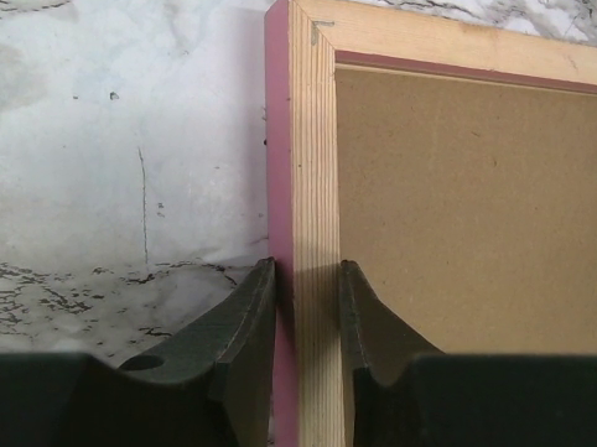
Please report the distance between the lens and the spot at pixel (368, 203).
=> 15.8 cm.
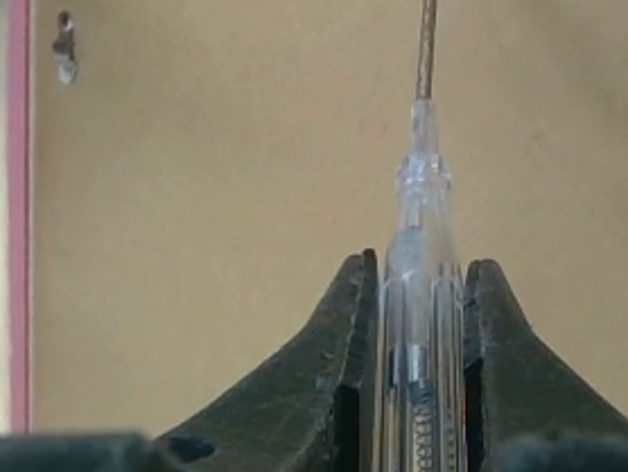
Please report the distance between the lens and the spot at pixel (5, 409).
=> 39.0 cm.
